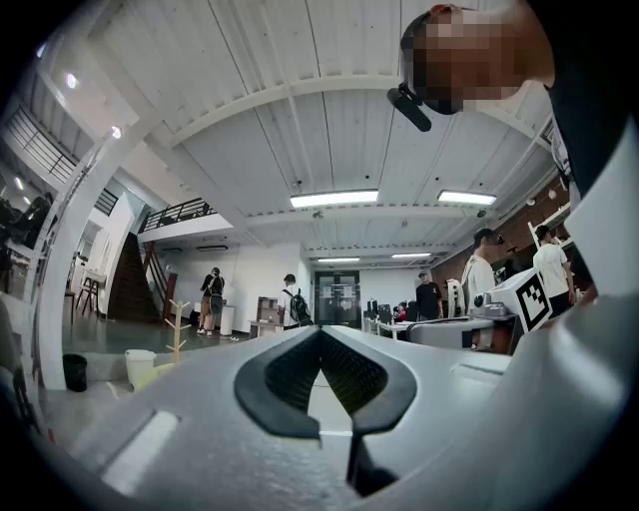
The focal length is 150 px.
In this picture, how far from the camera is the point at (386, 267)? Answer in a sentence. The point at (386, 267) sits 596.7 centimeters from the camera.
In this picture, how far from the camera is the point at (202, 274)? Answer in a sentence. The point at (202, 274) sits 430.5 centimeters from the camera.
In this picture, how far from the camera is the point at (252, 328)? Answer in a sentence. The point at (252, 328) sits 323.2 centimeters from the camera.
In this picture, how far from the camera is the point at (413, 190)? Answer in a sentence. The point at (413, 190) sits 236.9 centimeters from the camera.
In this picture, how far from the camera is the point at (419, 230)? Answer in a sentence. The point at (419, 230) sits 367.0 centimeters from the camera.
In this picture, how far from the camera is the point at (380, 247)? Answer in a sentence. The point at (380, 247) sits 476.6 centimeters from the camera.
